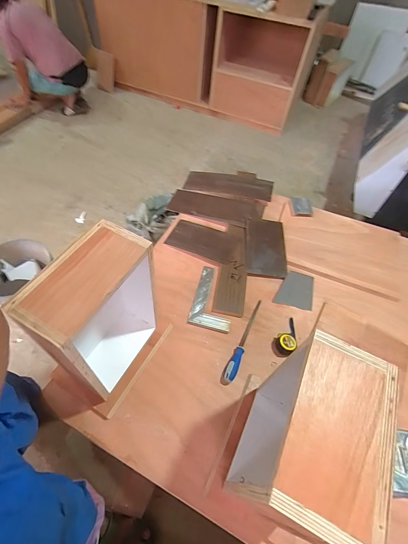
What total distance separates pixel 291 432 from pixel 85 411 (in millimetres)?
583

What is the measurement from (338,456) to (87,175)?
228.3cm

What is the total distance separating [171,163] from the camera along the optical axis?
212.6 centimetres

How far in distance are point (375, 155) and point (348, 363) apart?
4.642 ft

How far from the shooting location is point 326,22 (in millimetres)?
1726

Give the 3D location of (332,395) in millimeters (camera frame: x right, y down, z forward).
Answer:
(190, 184, 442)

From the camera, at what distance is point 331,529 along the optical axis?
0.356 metres

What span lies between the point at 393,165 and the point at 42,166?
2374mm

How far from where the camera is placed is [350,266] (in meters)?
1.089

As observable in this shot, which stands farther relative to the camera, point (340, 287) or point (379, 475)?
point (340, 287)

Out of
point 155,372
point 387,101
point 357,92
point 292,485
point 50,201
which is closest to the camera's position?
point 292,485

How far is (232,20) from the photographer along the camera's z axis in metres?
2.013

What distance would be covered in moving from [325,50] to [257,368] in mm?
2446

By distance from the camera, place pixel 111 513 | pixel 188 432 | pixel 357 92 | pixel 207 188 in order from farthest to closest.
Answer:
pixel 357 92 > pixel 207 188 > pixel 111 513 > pixel 188 432

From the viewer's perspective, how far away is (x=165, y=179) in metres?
1.980

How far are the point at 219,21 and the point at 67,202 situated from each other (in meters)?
1.854

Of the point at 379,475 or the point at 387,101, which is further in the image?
the point at 387,101

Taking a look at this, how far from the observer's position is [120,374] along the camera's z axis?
0.820 meters

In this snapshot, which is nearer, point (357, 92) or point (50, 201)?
point (50, 201)

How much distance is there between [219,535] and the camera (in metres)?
0.989

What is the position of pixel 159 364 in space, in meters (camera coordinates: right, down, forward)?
(-0.140, 0.281, 0.863)

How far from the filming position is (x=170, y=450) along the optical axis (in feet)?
2.425

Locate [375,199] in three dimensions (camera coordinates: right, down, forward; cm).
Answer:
(88.7, -37.8, 152.6)
